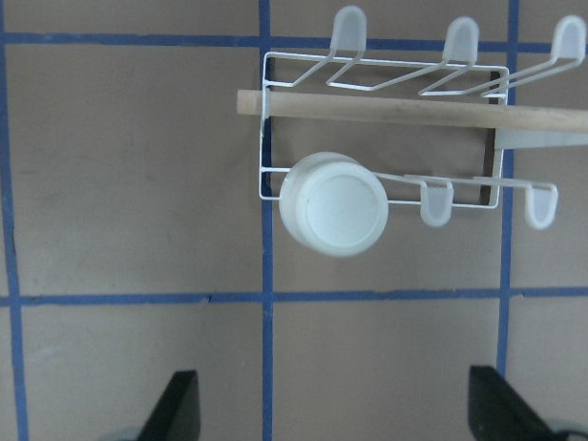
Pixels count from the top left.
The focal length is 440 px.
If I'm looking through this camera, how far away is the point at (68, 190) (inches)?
16.2 inches.
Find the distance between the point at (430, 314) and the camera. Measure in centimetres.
Maybe 44.3 centimetres.
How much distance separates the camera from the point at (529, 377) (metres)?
The depth is 0.456 metres.
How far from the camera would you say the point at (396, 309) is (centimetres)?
Somewhere near 44.1 centimetres.
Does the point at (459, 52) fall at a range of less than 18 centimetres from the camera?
no
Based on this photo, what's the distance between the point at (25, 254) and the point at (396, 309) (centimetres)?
Estimated: 35.8 centimetres.
